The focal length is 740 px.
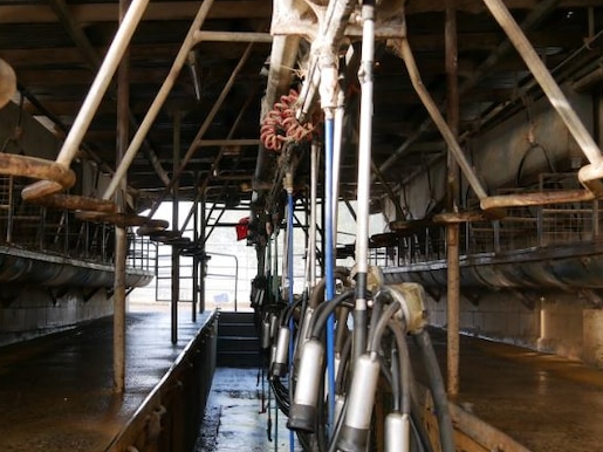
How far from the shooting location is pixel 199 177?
1467cm

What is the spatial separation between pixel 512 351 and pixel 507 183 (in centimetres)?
237

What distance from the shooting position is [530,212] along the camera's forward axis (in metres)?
9.45

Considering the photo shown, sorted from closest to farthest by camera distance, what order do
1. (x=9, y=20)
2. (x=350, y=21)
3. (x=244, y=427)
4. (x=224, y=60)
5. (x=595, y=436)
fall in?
(x=350, y=21), (x=595, y=436), (x=9, y=20), (x=224, y=60), (x=244, y=427)

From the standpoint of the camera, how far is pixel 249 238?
1417 cm

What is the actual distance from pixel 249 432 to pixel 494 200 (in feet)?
26.4

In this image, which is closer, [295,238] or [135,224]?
[135,224]

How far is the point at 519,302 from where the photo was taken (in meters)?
10.8

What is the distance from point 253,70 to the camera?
8.74 meters

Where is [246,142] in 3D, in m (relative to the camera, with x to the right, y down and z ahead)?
(-0.57, -0.87, 7.64)

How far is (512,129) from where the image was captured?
1060 cm

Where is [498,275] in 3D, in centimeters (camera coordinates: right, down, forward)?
(232, 58, 904)

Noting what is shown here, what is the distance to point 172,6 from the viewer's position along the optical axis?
260 inches

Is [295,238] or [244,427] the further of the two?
[295,238]

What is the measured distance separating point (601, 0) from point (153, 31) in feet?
14.4

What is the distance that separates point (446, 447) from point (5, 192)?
7660 millimetres

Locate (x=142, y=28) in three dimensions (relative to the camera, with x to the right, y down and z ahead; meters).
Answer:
(-1.67, -2.07, 7.56)

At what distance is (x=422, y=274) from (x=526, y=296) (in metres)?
2.90

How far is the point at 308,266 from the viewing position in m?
4.71

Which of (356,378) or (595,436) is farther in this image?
(595,436)

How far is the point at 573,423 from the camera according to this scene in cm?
476

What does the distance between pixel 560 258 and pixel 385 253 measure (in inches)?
352

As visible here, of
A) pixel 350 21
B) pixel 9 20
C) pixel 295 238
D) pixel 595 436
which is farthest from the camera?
pixel 295 238
